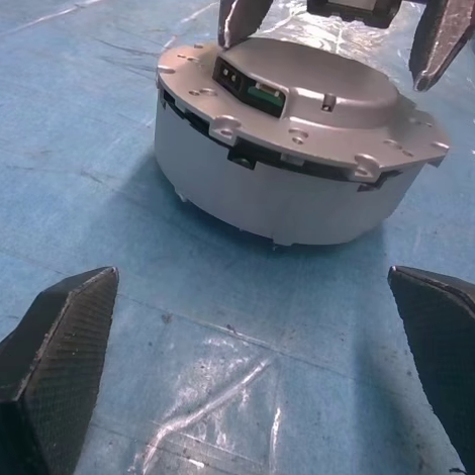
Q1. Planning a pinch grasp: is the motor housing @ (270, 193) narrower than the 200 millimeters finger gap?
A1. Yep.

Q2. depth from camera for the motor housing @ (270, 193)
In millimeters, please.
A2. Approximately 107 millimeters.

